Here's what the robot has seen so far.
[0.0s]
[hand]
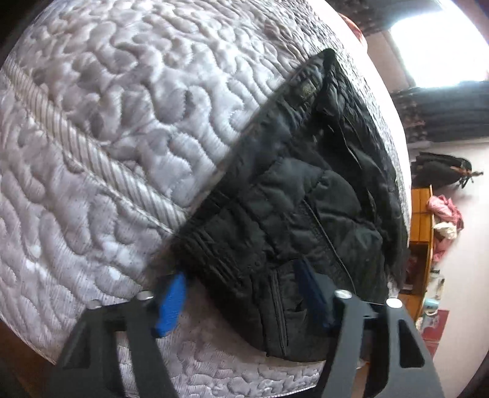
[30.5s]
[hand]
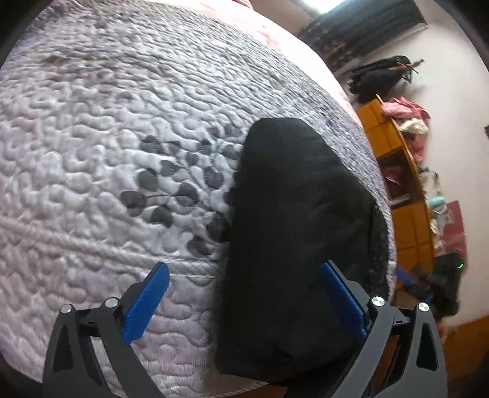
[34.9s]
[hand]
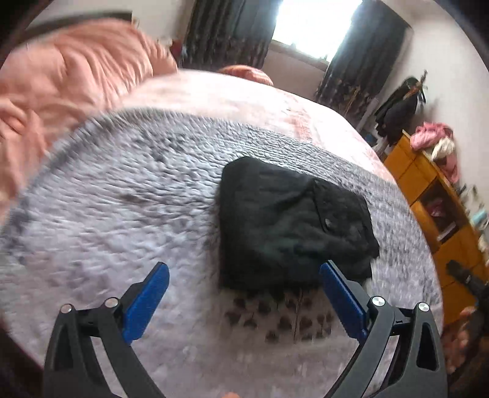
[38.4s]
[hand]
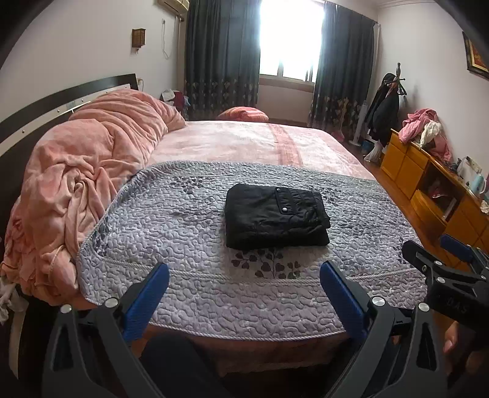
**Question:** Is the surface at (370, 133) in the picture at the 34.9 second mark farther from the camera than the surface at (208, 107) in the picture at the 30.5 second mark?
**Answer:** Yep

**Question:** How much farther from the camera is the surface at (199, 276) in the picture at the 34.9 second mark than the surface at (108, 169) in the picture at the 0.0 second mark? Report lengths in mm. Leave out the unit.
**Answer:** 190

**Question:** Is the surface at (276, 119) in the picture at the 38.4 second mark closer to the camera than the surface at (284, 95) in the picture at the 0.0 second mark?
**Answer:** Nope

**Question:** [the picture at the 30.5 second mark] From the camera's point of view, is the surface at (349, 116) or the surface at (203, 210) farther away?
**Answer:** surface at (349, 116)

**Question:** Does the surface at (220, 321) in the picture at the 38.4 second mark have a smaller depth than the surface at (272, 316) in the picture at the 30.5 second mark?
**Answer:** Nope

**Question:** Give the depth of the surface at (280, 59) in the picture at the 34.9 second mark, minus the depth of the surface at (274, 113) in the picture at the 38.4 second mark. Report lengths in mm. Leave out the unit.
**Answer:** -851

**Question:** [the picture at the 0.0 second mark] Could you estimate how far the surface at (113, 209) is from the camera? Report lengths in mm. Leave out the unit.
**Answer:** 84

